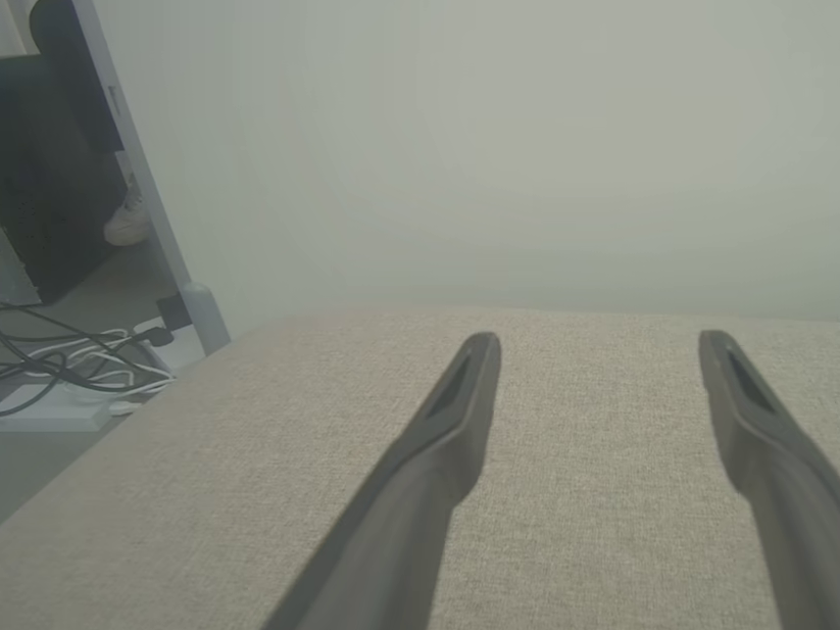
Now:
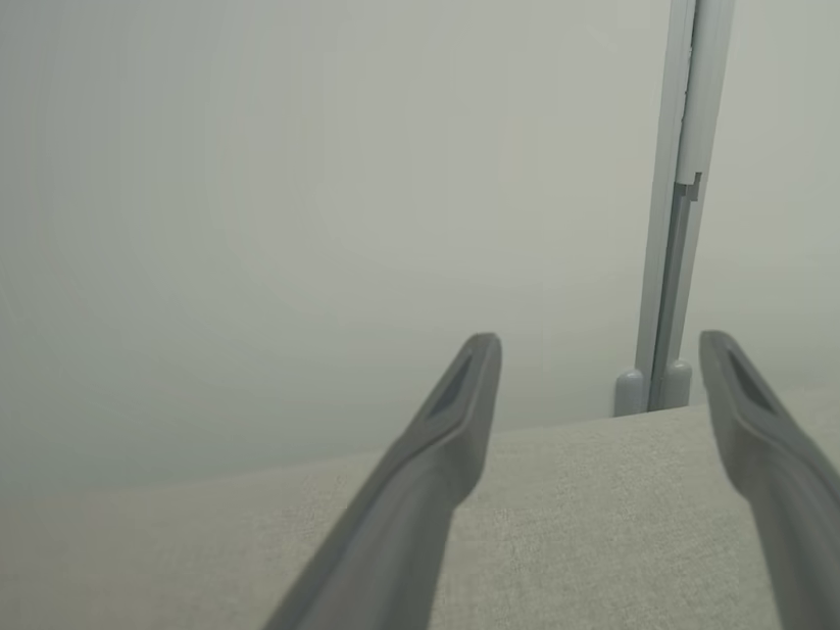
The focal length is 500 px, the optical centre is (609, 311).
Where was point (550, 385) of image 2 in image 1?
[787, 303]
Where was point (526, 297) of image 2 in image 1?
[782, 218]
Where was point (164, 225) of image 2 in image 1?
[526, 130]
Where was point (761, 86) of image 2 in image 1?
out of view
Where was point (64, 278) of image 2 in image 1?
[457, 164]
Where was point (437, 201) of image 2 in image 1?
[724, 124]
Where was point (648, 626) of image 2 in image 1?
out of view
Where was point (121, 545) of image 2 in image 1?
[546, 322]
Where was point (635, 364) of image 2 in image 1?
out of view
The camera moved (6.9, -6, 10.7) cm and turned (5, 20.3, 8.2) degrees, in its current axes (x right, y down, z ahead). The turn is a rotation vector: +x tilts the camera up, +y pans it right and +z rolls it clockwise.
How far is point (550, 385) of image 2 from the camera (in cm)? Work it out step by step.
Same point in image 1: (787, 303)
Lens distortion: small
Corrected for the turn = (787, 303) rotated by (-5, -20.3, -8.2) degrees = (604, 335)
Disparity in x = 604 − 550 = 54 px
Pixels from centre = 604 − 609 = -5 px
Depth = (focal length × move right − pixels from centre × move ahead) ÷ disparity = (500 × 6.9 − (-5) × 10.7) ÷ 54 = (3450 − (-53.5)) ÷ 54 = 3503.5 ÷ 54 = 64.9 cm
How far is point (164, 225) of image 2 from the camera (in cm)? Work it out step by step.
Same point in image 1: (526, 130)
Lens distortion: too large to triangulate
Depth by eye ≈ 43.1 cm
